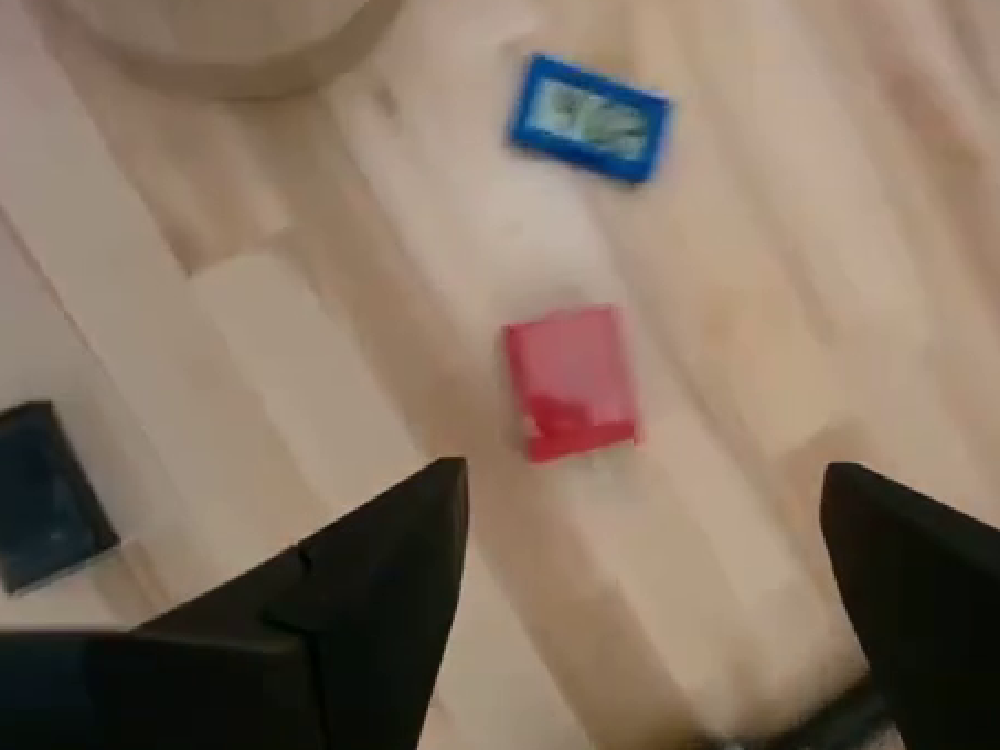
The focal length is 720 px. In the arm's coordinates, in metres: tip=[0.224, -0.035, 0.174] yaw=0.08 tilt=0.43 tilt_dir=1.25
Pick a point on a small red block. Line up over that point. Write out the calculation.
Small red block: pixel (575, 382)
Spot straight below the gripper: (532, 429)
Error right in the image ≈ 0.016 m
Error up in the image ≈ 0.018 m
Image right, in the arm's axes = (cos(yaw), sin(yaw)) = (cos(0.08), sin(0.08)) = (0.997, 0.080)
Image up, in the arm's axes = (-sin(yaw), cos(yaw)) = (-0.080, 0.997)
Move = error right × image right + error up × image up = 0.016 × (0.997, 0.080) + 0.018 × (-0.080, 0.997) = (0.015, 0.019) m
New position = tip + move = (0.224, -0.035) + (0.015, 0.019) = (0.239, -0.016) m
Distance to move = √(0.015² + 0.019²) = 0.024 m
Lined up before moving (within 0.02 m)? 0.024 ≥ 0.02, so no
